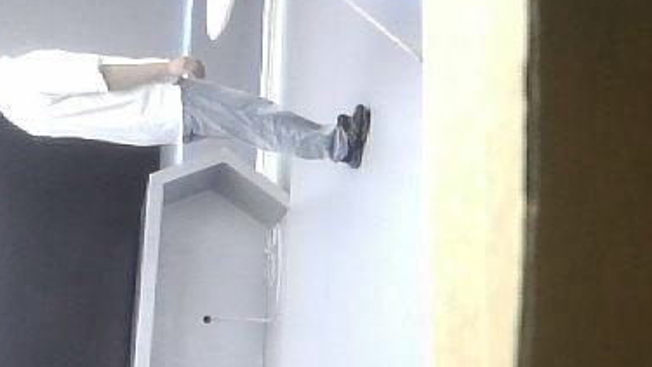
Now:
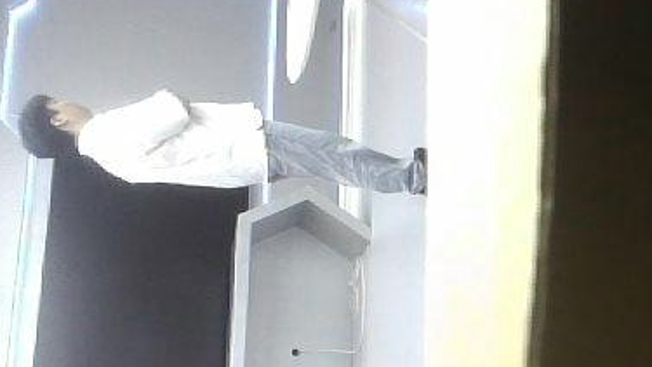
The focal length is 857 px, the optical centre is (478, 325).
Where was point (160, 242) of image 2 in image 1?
[65, 198]
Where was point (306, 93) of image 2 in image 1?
[225, 50]
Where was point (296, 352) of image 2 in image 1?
[207, 318]
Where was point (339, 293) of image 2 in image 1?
[255, 259]
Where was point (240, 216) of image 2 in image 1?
[152, 176]
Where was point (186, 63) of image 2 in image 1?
[97, 12]
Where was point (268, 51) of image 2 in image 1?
[185, 4]
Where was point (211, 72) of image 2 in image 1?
[123, 22]
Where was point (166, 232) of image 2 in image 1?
[71, 188]
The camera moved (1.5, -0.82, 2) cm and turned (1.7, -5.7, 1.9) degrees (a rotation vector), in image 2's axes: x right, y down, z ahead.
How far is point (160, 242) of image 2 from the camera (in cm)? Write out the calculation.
In image 1: (65, 198)
Lens distortion: small
Corrected for the turn = (65, 198) rotated by (-1.7, 5.7, -1.9) degrees = (164, 240)
Parallax in x = 164 - 160 = 4 px, too small to triangulate
Estimated depth ≈ 432.5 cm
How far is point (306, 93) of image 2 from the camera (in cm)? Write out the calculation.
In image 1: (225, 50)
Lens distortion: small
Corrected for the turn = (225, 50) rotated by (-1.7, 5.7, -1.9) degrees = (309, 91)
Parallax in x = 309 - 306 = 3 px, too small to triangulate
Estimated depth ≈ 466.7 cm
